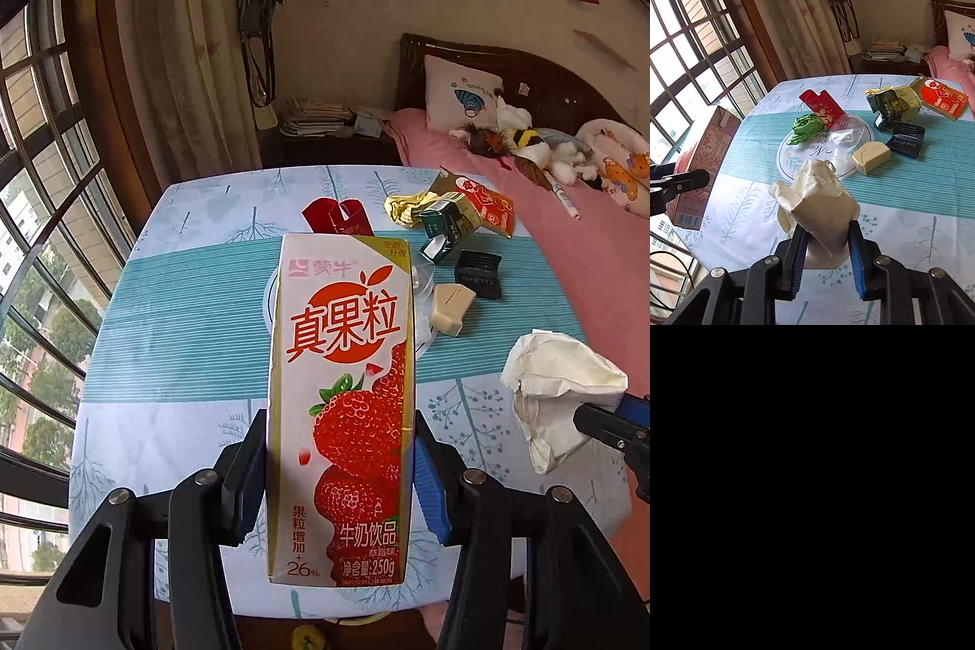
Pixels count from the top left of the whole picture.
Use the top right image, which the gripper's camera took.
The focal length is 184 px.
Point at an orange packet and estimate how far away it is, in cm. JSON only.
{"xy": [942, 97], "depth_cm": 34.7}
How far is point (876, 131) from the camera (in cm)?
35.8
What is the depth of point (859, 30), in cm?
108.0
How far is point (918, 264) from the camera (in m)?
0.196
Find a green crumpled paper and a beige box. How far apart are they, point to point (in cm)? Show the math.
Green crumpled paper: pixel (806, 128), depth ≈ 37.6 cm
Beige box: pixel (871, 157), depth ≈ 28.7 cm
Difference across the image ≈ 13.2 cm
Depth difference = 37.6 − 28.7 = 8.9 cm
Distance = √(difference across the image² + depth difference²) = √(13.2² + 8.9²) = 15.9 cm
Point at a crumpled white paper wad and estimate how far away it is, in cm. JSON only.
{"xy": [818, 203], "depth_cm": 10.9}
